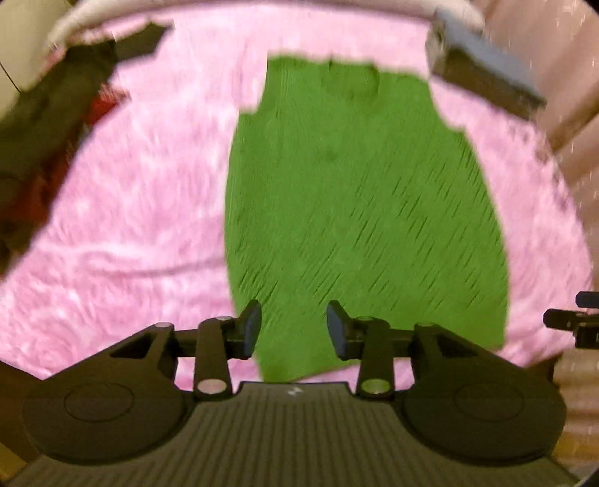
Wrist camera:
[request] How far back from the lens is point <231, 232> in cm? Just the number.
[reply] 33.2
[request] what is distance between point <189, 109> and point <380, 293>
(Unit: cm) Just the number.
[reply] 40.8
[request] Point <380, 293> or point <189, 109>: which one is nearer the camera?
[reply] point <380, 293>
